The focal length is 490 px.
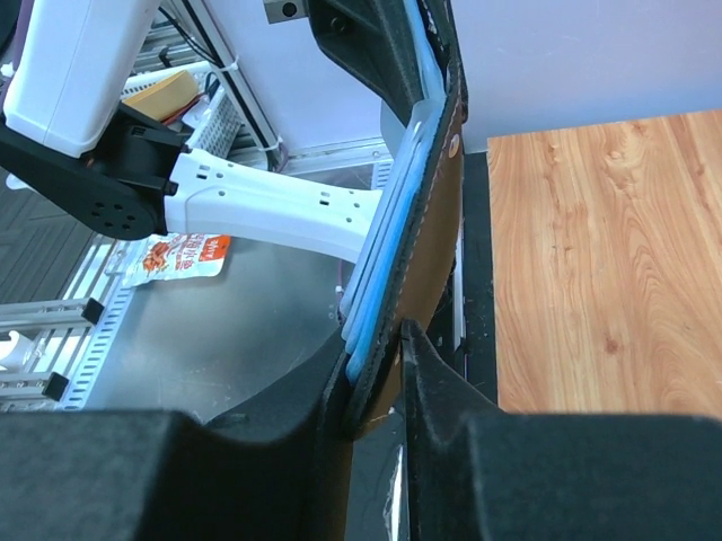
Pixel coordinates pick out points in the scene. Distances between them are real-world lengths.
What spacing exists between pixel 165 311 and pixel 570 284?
0.518 metres

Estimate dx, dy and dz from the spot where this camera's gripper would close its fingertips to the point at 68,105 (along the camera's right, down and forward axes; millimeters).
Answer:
(-202, -129, 190)

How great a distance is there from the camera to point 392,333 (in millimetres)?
121

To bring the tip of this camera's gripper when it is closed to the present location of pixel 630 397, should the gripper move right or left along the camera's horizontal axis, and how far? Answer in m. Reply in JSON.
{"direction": "right", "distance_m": 0.245}

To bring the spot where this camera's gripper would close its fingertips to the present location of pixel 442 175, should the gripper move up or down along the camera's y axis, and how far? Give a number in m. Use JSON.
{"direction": "up", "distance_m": 0.044}

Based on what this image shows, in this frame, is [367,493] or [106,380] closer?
[367,493]

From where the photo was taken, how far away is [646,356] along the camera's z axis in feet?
1.477

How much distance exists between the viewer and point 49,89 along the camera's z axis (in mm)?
330

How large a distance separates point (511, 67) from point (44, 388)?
720 millimetres

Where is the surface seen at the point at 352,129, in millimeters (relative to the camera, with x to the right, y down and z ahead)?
(-12, -219, 753)

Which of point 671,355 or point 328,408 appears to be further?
point 671,355

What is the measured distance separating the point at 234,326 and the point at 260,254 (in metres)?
0.113

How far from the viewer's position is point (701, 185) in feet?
1.782

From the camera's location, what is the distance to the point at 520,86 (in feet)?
2.138

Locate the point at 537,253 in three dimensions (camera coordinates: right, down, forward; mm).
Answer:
(209, -21, 557)

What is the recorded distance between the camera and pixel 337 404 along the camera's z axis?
0.318ft

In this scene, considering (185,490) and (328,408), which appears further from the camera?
(328,408)

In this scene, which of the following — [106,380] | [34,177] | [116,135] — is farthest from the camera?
[106,380]

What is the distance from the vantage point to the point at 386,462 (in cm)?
46.6

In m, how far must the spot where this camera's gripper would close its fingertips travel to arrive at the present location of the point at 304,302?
0.471

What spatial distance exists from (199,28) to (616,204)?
0.565 meters

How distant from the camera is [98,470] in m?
0.033

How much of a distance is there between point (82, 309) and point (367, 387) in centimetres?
69.0

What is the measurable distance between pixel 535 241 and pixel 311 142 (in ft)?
1.294

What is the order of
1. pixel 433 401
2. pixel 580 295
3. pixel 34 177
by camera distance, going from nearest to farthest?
1. pixel 433 401
2. pixel 34 177
3. pixel 580 295

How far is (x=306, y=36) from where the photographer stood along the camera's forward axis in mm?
639

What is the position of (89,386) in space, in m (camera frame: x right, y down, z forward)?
(-0.338, 0.145, 0.636)
